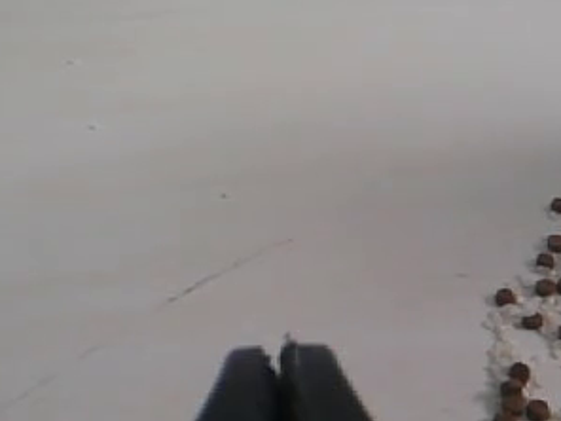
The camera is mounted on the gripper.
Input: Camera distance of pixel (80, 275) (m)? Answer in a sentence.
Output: Pixel (80, 275) sits 0.398 metres from the camera.
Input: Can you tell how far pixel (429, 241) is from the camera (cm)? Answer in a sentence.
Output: Pixel (429, 241) is at a depth of 40.4 centimetres.
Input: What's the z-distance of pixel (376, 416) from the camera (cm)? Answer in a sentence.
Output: Looking through the camera, pixel (376, 416) is about 33.4 centimetres away.
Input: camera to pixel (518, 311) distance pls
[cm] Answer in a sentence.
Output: In camera coordinates, pixel (518, 311) has a depth of 37.0 centimetres.
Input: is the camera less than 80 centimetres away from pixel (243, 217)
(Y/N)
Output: Y
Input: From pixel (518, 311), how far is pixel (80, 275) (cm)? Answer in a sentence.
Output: The distance separating pixel (518, 311) and pixel (80, 275) is roughly 18.1 centimetres.
